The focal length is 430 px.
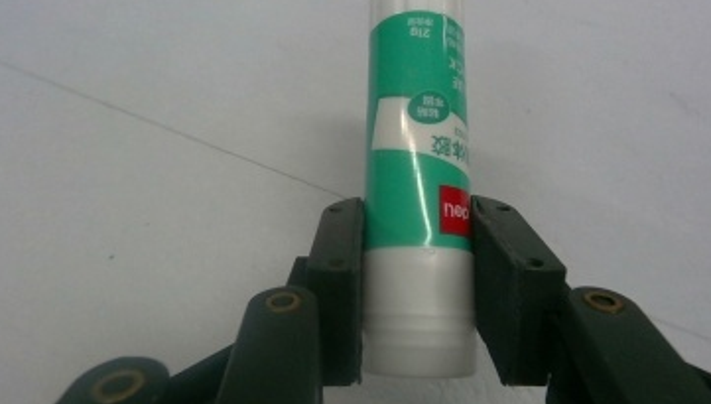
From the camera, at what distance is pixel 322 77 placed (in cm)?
18.2

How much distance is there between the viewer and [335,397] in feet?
0.46

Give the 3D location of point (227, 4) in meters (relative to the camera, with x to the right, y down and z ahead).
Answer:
(-0.058, -0.090, 0.200)

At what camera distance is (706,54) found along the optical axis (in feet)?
0.54

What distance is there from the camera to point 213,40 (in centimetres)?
19.4

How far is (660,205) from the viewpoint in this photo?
0.486 feet

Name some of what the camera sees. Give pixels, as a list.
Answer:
- glue stick (418, 170)

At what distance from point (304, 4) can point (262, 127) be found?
6.3 cm

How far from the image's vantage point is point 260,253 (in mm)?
160

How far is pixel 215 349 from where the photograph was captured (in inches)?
5.92

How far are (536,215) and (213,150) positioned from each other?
5.03 inches

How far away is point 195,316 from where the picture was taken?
15.5 cm

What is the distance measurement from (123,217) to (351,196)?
0.09m

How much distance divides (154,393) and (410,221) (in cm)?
5.0

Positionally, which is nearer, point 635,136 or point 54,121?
point 635,136

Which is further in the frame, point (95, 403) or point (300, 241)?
point (300, 241)

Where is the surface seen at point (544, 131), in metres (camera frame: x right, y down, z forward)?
(0.073, -0.028, 0.162)

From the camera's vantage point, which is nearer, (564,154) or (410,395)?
(410,395)
